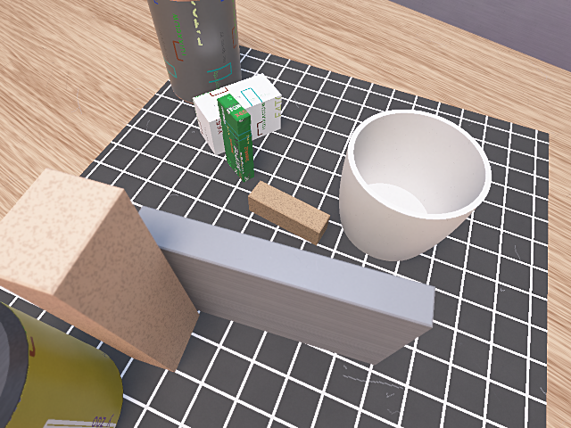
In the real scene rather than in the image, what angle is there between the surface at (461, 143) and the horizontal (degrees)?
about 90 degrees
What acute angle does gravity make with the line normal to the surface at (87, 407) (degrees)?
about 90 degrees
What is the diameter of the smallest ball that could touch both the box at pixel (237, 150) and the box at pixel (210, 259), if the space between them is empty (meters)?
about 0.097 meters
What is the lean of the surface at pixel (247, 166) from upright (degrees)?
about 0 degrees
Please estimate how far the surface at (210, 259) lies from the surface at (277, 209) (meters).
about 0.115 meters
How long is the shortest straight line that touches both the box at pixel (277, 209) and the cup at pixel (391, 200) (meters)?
about 0.009 meters
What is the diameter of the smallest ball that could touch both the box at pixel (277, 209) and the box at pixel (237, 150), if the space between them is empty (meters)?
about 0.020 meters
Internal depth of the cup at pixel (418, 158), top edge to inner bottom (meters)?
about 0.075 meters
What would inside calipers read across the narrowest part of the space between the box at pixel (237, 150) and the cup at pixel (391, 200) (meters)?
about 0.073 meters
